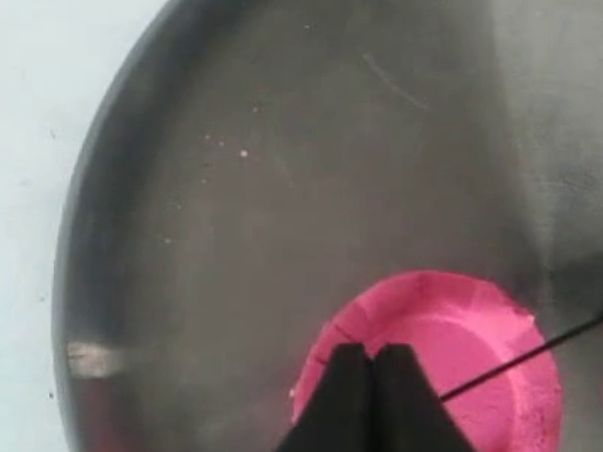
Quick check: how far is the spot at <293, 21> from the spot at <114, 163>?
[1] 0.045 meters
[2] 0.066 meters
[2] 0.066 meters
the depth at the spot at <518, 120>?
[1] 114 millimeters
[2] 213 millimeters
[2] 213 millimeters
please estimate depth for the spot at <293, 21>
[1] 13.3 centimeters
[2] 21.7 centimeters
[2] 21.7 centimeters
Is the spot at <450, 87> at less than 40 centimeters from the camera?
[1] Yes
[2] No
[1] Yes
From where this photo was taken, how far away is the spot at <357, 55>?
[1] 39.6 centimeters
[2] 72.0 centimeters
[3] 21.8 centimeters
[3] 21.8 centimeters
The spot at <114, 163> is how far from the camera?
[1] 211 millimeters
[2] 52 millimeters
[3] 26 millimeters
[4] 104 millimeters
[1] 211 millimeters
